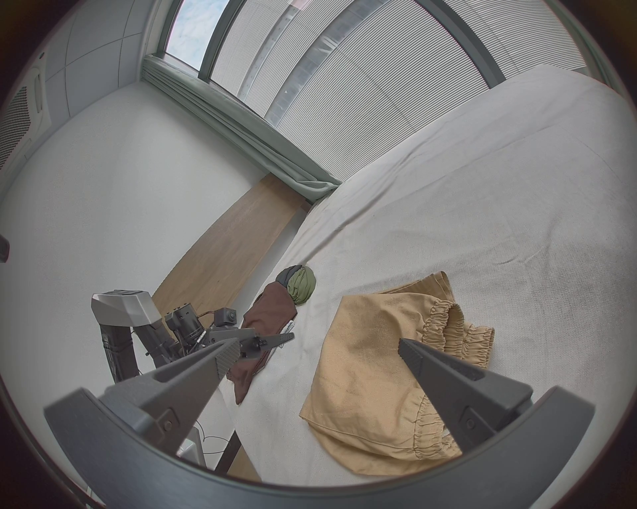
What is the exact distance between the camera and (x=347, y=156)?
3.685ft

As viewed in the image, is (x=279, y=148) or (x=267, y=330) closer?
(x=267, y=330)

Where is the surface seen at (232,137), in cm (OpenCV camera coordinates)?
(-67.8, -93.2, 111.2)

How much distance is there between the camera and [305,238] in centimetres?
95.1

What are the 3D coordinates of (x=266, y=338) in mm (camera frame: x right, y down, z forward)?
(-94, 152, 288)

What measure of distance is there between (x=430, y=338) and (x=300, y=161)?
4.383ft

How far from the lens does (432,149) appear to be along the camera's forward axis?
1.628ft

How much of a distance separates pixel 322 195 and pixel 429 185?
998 millimetres

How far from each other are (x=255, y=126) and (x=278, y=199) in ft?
1.970

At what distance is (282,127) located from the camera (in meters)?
1.100

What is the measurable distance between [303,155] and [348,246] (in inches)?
38.07

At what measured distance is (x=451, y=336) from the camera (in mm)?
146

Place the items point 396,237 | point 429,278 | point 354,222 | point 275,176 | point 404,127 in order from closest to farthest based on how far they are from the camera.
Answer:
point 429,278 < point 396,237 < point 354,222 < point 404,127 < point 275,176

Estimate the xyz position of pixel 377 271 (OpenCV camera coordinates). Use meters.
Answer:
(0.128, 0.035, 0.357)

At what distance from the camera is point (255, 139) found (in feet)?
3.655

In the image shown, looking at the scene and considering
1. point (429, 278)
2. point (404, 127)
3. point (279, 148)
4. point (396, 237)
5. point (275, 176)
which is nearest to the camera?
point (429, 278)

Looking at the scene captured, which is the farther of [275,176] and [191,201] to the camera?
[275,176]

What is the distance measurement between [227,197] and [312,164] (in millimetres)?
669

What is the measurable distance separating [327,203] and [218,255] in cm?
77.0

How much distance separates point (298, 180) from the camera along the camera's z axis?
1.267m

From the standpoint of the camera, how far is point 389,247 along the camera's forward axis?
1.239ft

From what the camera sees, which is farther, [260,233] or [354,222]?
[260,233]

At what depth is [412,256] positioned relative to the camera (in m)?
0.302
